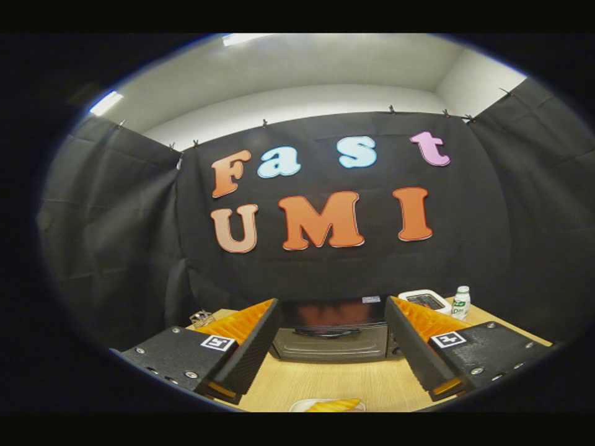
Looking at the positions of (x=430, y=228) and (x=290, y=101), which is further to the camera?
(x=290, y=101)

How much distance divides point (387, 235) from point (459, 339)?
857 mm

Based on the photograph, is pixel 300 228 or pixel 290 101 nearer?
pixel 300 228

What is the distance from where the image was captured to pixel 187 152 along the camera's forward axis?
1179 millimetres

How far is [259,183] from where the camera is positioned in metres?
1.024

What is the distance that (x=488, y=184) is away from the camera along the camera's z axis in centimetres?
68.8

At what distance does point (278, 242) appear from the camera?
0.977m

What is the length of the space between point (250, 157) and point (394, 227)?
2.818 feet

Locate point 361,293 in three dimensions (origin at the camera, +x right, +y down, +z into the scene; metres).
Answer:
(0.289, 0.383, 0.861)

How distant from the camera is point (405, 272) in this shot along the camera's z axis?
81.2 centimetres

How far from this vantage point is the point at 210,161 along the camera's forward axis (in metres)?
1.135

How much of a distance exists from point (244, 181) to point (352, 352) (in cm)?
100.3

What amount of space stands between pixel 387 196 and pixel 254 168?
0.698 meters

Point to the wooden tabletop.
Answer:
(333, 384)

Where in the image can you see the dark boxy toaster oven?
(330,337)

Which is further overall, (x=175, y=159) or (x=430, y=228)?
(x=175, y=159)

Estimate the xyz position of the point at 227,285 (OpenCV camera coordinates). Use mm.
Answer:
(-415, 405, 1071)

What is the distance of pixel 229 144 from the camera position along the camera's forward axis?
1.110m

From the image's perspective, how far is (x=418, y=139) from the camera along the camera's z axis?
0.831m
